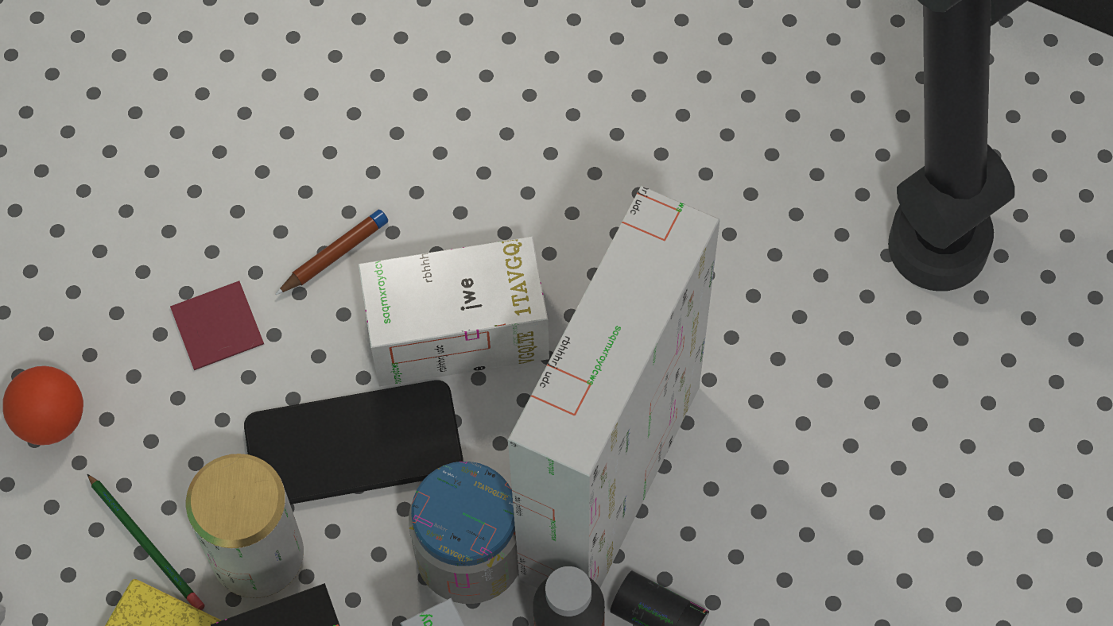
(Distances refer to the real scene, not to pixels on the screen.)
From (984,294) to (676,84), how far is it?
0.287 metres

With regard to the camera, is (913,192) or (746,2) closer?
(913,192)

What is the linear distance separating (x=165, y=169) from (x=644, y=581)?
49.3 centimetres

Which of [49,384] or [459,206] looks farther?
[459,206]

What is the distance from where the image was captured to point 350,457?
5.543ft

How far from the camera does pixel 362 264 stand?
167.7 centimetres

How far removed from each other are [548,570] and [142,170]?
46.0cm

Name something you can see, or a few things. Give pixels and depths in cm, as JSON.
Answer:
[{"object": "bottle", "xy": [568, 600], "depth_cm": 152.3}, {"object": "phone", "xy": [357, 440], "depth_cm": 169.4}]

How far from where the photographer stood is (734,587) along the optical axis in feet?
5.433

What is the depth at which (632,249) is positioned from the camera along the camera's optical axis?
1450 millimetres

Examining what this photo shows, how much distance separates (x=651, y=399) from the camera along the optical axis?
1505 mm

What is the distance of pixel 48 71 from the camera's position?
182.8 cm

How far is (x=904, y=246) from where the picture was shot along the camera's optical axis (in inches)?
67.82

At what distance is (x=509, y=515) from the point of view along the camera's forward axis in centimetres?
157.7

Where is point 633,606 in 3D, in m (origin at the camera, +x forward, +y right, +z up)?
(1.620, 0.053, -0.202)

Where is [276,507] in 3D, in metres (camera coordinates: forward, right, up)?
(1.555, -0.185, -0.128)

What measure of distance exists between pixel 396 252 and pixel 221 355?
15.2 centimetres
